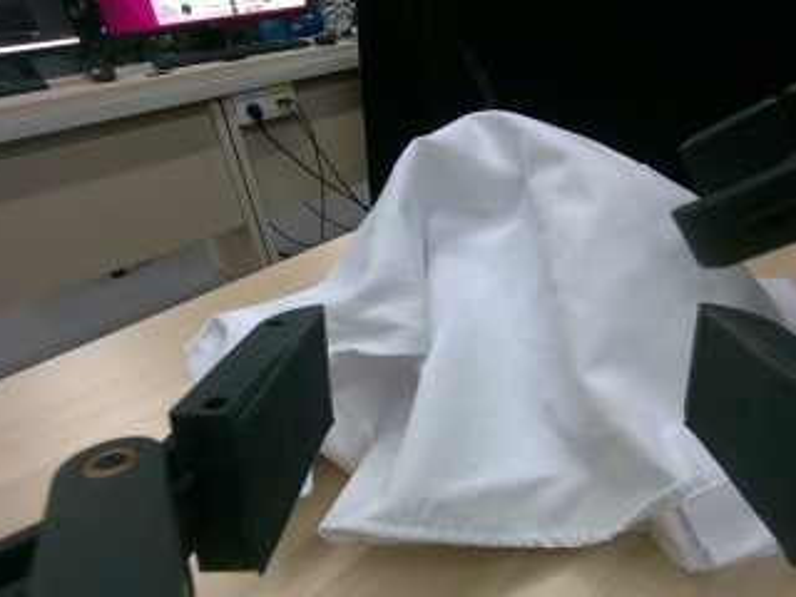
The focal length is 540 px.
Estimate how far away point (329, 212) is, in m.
2.18
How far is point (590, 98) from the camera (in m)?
1.17
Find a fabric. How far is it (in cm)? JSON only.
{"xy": [513, 289], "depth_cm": 23.4}
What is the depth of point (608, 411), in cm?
19.4
